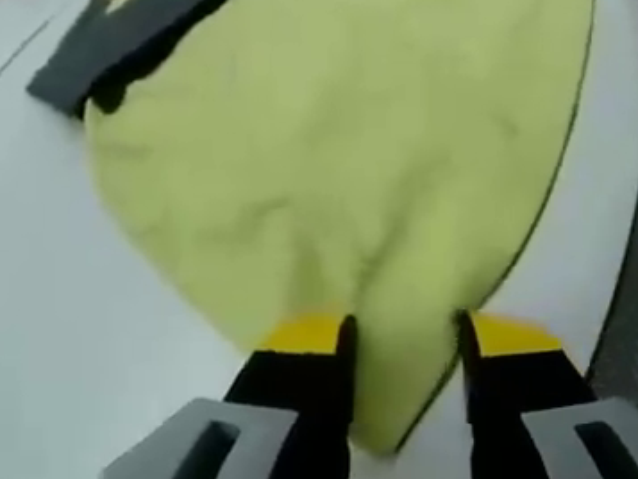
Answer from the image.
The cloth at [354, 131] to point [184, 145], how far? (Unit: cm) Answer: 8.4 centimetres
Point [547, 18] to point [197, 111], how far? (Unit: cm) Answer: 21.1 centimetres
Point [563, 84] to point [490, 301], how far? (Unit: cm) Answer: 11.9 centimetres
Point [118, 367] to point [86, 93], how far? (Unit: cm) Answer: 15.7 centimetres
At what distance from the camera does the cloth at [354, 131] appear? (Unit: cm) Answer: 16.1 centimetres
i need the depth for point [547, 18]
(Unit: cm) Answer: 16.7 centimetres
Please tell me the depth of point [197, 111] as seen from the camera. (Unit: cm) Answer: 18.3 centimetres
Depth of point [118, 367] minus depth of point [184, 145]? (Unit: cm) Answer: -3.0 centimetres
